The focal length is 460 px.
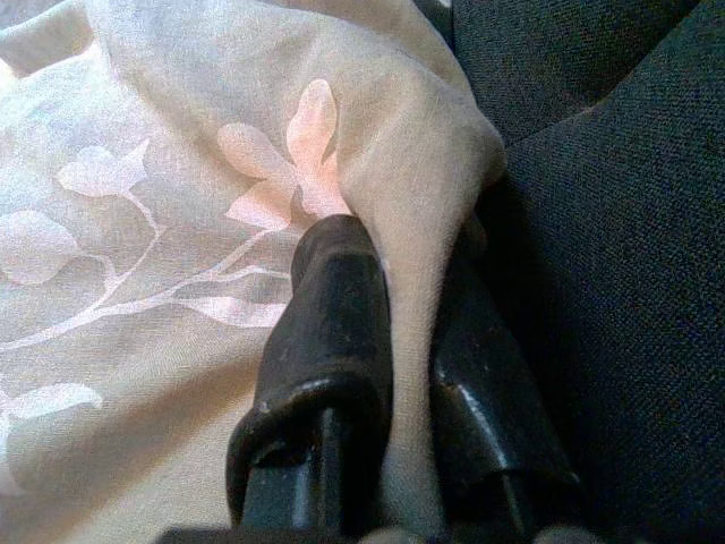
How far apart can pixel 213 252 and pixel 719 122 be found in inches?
3.87

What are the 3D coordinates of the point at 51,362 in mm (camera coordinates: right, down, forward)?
(-63, 19, 92)

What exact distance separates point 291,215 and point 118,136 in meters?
0.050

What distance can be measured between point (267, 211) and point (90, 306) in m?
0.043

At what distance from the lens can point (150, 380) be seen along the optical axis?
0.286 ft

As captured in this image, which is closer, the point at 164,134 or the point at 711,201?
the point at 711,201

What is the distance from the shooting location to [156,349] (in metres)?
0.091

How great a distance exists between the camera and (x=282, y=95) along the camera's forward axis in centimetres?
10.2

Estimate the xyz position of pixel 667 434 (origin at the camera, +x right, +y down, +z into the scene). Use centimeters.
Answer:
(5.0, 2.7, 7.4)

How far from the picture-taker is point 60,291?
0.328 feet

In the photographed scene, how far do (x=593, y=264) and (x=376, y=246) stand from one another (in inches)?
1.75

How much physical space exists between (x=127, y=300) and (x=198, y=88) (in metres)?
0.052

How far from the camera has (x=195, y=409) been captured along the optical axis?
0.086 metres

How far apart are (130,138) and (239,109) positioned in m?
0.029

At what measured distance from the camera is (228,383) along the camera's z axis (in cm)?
8.7

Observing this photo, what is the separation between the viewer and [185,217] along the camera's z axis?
0.341 feet

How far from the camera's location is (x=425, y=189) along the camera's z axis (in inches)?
2.67

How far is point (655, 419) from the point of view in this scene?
0.075 m

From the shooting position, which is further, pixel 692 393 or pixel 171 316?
pixel 171 316

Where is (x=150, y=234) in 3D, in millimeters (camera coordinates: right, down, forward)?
(-48, -8, 104)
